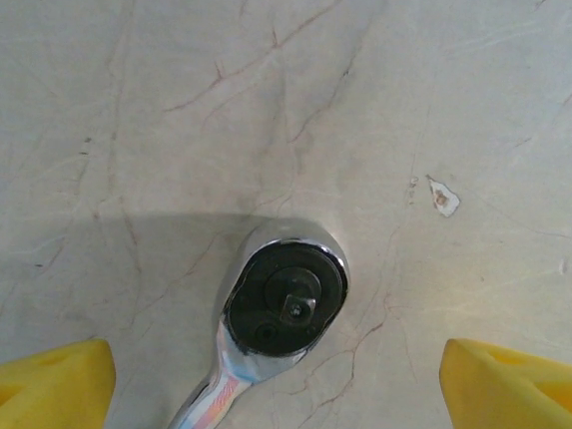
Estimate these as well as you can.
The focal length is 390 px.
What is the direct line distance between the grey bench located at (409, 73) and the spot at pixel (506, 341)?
75 millimetres

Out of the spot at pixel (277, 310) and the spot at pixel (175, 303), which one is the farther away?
The spot at pixel (175, 303)

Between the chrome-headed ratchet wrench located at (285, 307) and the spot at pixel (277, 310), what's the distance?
2 millimetres

